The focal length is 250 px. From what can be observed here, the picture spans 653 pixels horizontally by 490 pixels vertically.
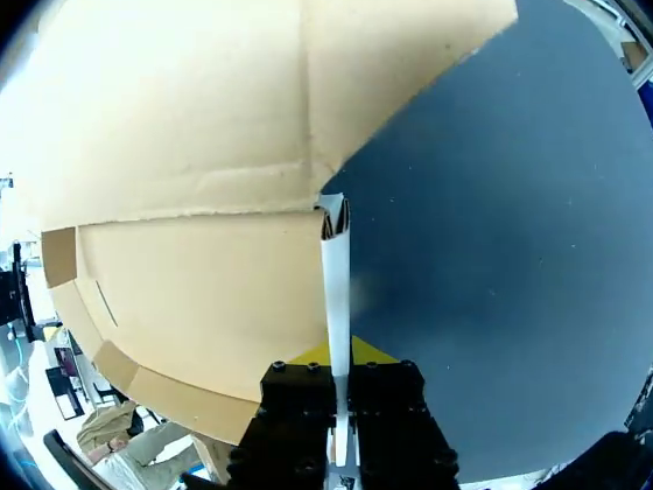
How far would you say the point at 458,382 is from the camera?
0.510 feet

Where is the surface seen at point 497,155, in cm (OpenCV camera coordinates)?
(13.3, -7.3, 15.1)

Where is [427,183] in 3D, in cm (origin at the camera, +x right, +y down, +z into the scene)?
(7.6, -4.8, 17.3)

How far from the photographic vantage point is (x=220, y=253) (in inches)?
4.56

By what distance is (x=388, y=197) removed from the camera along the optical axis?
0.184 meters

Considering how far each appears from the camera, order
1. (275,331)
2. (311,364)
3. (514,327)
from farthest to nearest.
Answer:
(514,327)
(275,331)
(311,364)

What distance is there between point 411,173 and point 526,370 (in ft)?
0.636

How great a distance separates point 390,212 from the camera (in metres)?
0.183

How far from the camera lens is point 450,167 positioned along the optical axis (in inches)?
6.53

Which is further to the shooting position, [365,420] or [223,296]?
[223,296]

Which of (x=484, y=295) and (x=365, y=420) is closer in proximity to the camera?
(x=365, y=420)

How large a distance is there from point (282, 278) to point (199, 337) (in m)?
0.069

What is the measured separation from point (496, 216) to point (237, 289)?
18.1 centimetres

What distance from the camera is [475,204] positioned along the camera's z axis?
158mm

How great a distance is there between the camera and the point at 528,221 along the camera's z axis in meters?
0.140

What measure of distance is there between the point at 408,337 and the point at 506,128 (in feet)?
0.633

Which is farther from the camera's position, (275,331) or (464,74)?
(464,74)

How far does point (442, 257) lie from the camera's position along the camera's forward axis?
0.167 m

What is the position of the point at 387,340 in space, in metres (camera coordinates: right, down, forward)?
(0.048, 0.075, 0.180)

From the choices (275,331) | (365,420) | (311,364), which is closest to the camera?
(365,420)

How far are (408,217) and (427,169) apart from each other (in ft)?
0.136

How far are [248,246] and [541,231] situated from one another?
20.4 cm

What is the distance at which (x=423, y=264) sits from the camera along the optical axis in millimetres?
172
